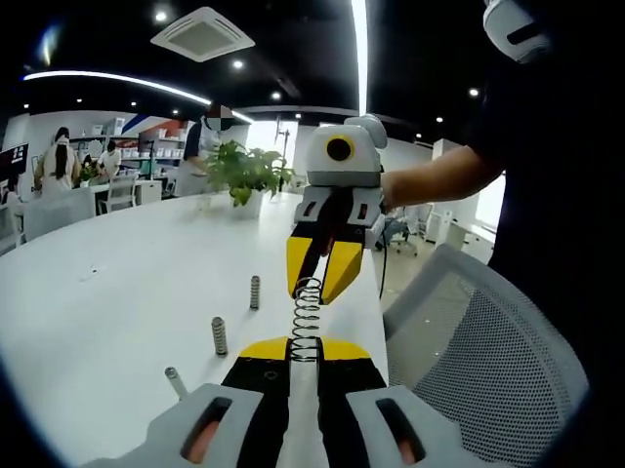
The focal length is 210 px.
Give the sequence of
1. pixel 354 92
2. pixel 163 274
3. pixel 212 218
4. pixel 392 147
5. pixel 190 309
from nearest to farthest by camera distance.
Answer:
1. pixel 190 309
2. pixel 163 274
3. pixel 212 218
4. pixel 354 92
5. pixel 392 147

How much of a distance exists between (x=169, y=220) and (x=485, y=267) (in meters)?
0.937

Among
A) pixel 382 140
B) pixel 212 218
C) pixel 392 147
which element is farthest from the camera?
pixel 392 147

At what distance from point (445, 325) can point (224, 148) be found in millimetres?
949

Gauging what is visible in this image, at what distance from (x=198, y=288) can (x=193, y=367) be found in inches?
7.00

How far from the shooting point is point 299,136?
5.083 metres

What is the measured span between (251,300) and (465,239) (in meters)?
3.846

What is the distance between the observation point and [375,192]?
196mm

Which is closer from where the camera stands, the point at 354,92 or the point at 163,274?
the point at 163,274

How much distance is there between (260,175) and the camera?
790 mm

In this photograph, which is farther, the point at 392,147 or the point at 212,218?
the point at 392,147

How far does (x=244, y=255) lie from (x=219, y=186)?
1.578ft

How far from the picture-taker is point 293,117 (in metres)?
4.934

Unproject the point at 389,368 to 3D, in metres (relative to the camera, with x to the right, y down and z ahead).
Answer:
(0.126, 0.198, 0.264)

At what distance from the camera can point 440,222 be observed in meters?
3.851

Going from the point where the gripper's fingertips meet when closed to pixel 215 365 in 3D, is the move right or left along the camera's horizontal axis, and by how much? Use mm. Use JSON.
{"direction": "left", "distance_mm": 113}

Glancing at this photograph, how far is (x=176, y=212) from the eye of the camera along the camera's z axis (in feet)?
2.691

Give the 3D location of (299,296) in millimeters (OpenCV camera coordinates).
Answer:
(-6, 36, 134)

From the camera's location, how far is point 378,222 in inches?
6.62

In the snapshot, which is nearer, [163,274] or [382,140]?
[382,140]

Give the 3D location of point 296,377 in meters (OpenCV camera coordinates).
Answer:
(-0.014, 0.155, 0.199)

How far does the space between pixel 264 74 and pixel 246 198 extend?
3902 millimetres

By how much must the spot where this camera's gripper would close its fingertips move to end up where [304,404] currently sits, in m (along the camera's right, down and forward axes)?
(-0.008, 0.109, 0.050)

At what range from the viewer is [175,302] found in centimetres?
27.7

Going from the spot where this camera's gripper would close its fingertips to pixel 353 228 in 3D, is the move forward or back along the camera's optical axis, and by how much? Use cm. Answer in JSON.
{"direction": "forward", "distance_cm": 4.8}

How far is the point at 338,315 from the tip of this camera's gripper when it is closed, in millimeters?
224

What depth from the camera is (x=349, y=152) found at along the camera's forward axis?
181mm
